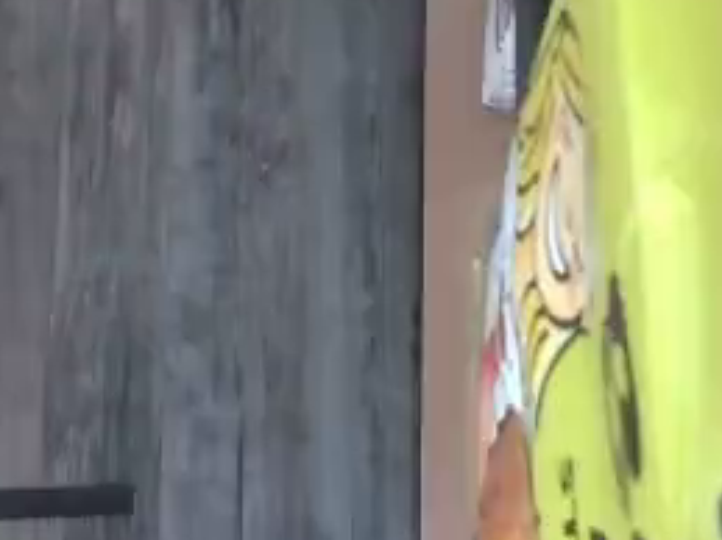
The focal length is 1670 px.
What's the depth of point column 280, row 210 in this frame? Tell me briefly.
Looks like 106.3 cm.
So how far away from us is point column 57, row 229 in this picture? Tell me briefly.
Maybe 105.9 cm.
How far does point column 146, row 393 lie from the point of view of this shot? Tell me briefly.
Roughly 102.8 cm from the viewpoint.
